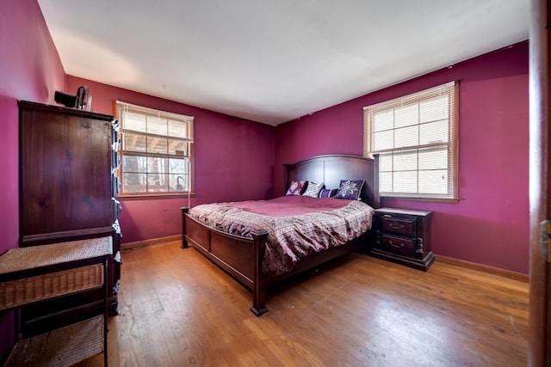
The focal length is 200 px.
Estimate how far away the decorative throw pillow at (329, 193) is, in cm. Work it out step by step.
Endpoints: (319, 193), (337, 192)
Physical size ≈ 30.7 cm
Size in the image = √((337 − 319)² + (193 − 192)²) = 18 px
Distance from the camera = focal length × physical size ÷ size in the image = 200 × 30.7 ÷ 18 = 341.1 cm
